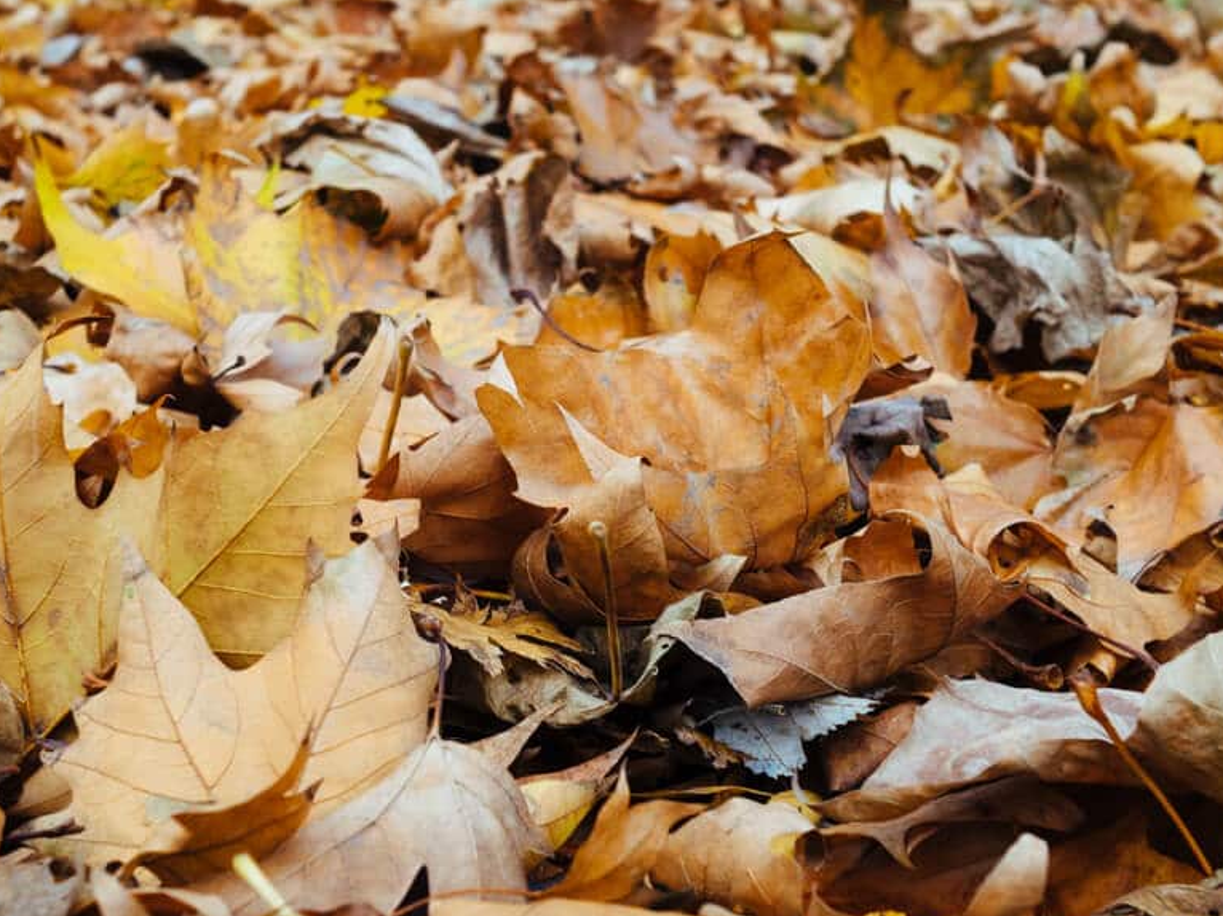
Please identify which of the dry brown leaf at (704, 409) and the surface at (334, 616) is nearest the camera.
I'd say the surface at (334, 616).
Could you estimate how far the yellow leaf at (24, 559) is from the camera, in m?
Looks like 0.448m.
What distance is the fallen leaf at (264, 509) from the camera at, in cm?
Somewhere near 44.6cm.
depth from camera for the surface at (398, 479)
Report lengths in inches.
The camera is 19.7in from the surface at (398, 479).
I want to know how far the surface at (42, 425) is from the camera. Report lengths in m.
The camera is 0.445m from the surface at (42, 425).
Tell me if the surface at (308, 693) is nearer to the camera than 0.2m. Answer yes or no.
no
